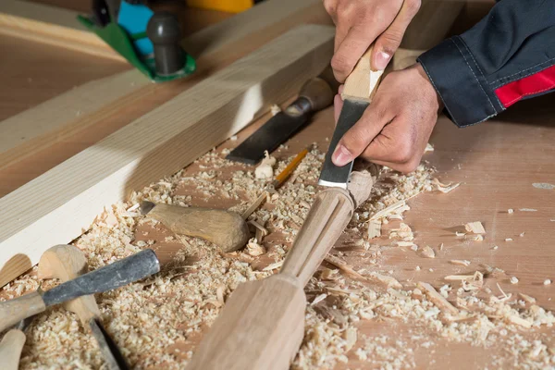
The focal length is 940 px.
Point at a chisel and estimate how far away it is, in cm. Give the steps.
Pixel: (348, 117)
Opposite edges: (327, 186), (370, 47)
Size in the image = √((370 − 327)² + (186 − 47)²) = 145 px
True size ≈ 17.5 cm
Depth = focal length × true size ÷ size in the image = 940 × 17.5 ÷ 145 = 113.4 cm
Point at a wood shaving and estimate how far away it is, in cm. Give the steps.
Pixel: (343, 266)
Opposite edges: (326, 256), (364, 279)
Size in the image = √((364 − 326)² + (279 − 256)²) = 44 px
True size ≈ 5.2 cm
Depth = focal length × true size ÷ size in the image = 940 × 5.2 ÷ 44 = 111.1 cm
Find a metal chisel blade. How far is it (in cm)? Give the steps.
Pixel: (105, 277)
Opposite edges: (43, 300), (157, 259)
Size in the image = √((157 − 43)² + (300 − 259)²) = 121 px
True size ≈ 12.9 cm
Depth = focal length × true size ÷ size in the image = 940 × 12.9 ÷ 121 = 100.2 cm
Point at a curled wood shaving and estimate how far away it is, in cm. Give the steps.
Pixel: (437, 299)
Opposite edges: (418, 282), (457, 314)
Size in the image = √((457 − 418)² + (314 − 282)²) = 50 px
True size ≈ 5.5 cm
Depth = focal length × true size ÷ size in the image = 940 × 5.5 ÷ 50 = 103.4 cm
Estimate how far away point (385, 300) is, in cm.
101.7
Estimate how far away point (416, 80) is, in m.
1.17
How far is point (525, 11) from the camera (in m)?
1.16
